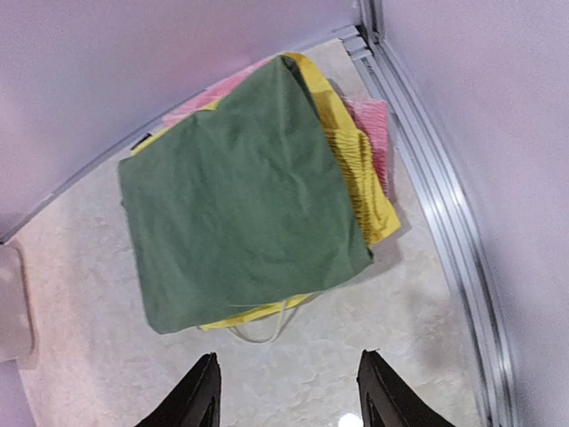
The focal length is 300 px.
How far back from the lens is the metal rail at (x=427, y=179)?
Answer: 350mm.
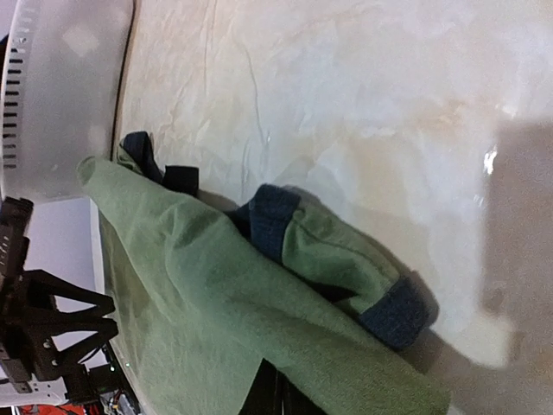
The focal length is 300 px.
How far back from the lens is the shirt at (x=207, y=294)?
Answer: 112mm.
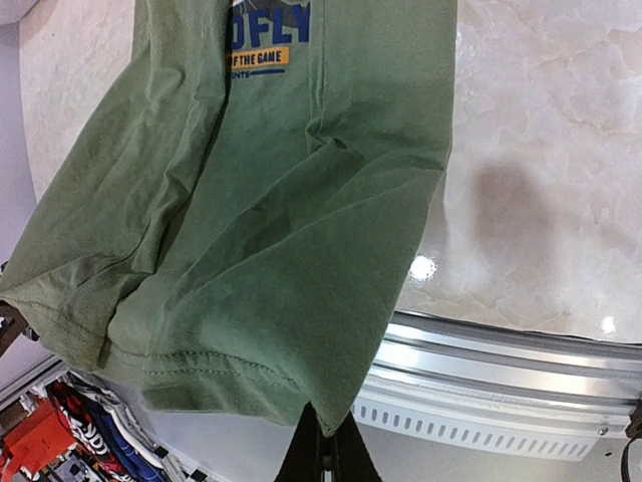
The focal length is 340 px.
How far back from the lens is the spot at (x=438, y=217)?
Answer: 206mm.
